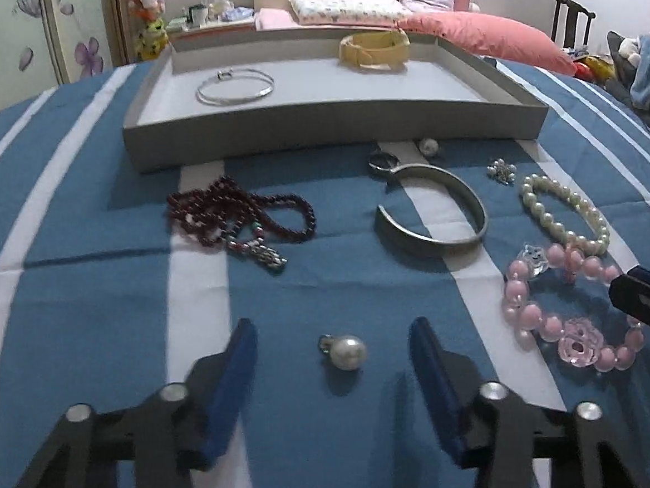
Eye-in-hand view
The distance from the camera to the grey tray at 328,116 comes out to eight inches.
The segment joining the blue white-striped cloth at 52,274 and the pearl at 346,352 has a length of six inches.
The depth at the blue white-striped cloth at 52,274 is five inches.
